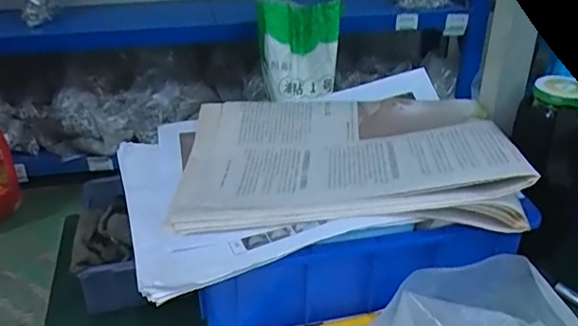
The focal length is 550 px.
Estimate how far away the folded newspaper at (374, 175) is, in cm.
47.9
